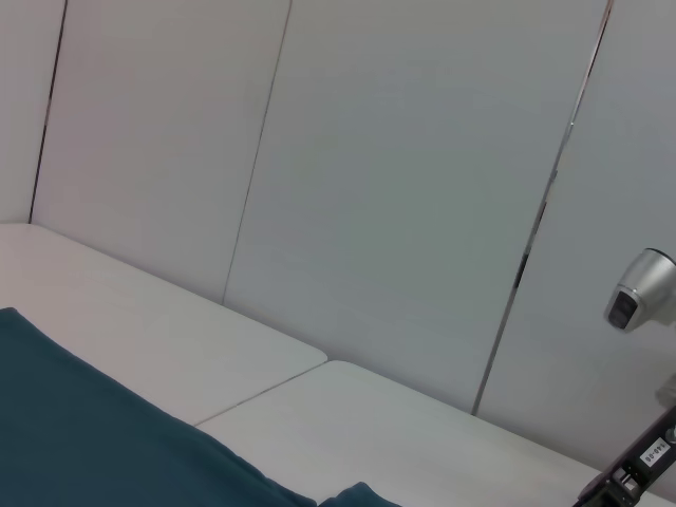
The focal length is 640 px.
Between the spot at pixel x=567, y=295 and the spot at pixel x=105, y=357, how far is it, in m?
0.52 meters.

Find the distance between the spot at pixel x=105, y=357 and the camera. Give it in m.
0.68 meters.

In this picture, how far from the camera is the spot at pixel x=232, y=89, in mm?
907 millimeters.

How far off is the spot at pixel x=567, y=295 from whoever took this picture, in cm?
74 centimeters.

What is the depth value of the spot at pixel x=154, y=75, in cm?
96 centimeters.

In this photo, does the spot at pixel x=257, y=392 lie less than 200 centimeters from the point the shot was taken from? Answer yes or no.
Yes.

